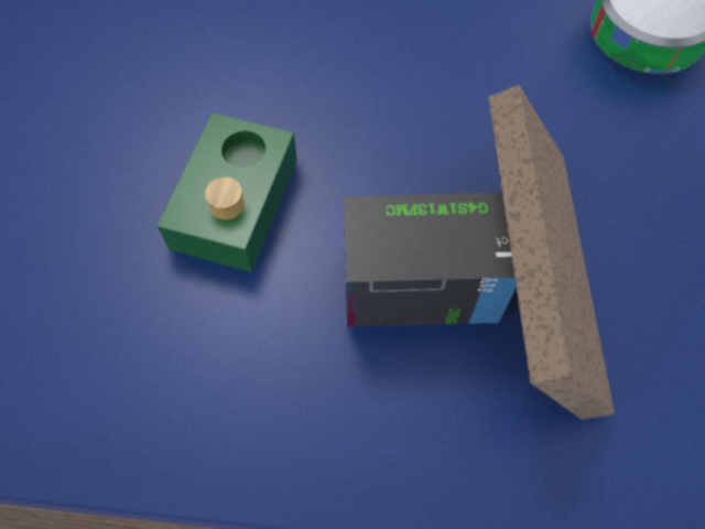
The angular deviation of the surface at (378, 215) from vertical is 90 degrees.
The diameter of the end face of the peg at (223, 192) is 2.1 centimetres.
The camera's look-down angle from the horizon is 63 degrees.
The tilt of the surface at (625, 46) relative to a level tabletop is 90 degrees.
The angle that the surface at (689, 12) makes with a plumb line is 90 degrees.
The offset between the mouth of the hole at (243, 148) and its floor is 1.0 centimetres.
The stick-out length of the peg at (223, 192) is 1.3 centimetres.
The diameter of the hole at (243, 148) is 2.8 centimetres.
